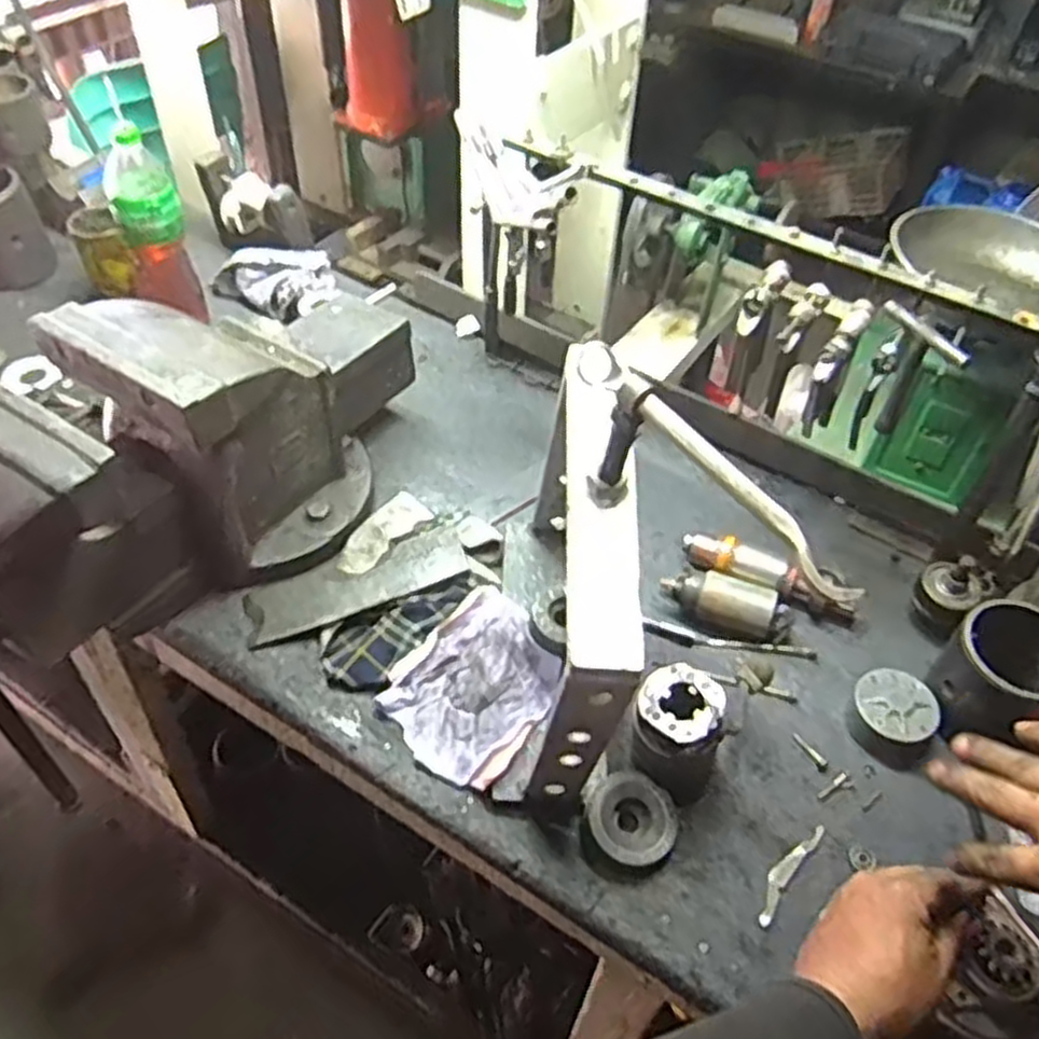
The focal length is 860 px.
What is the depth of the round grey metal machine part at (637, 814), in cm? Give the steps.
Edge pixels: (630, 769), (630, 871)
True size ≈ 9.0 cm
Size in the image = 871 − 769 = 102 px
Depth = focal length × true size ÷ size in the image = 860 × 9.0 ÷ 102 = 75.9 cm
